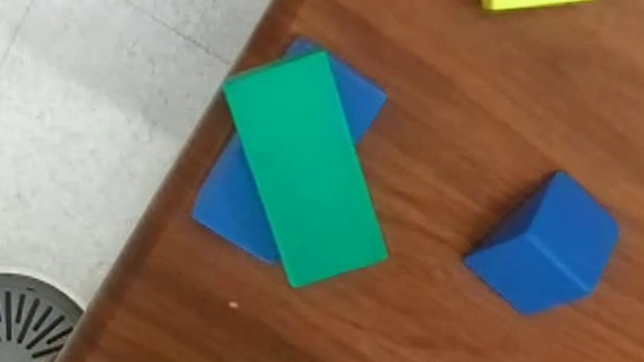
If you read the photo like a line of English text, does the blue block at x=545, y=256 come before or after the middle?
after

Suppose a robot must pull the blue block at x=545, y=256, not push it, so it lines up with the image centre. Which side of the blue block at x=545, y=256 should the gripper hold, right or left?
left

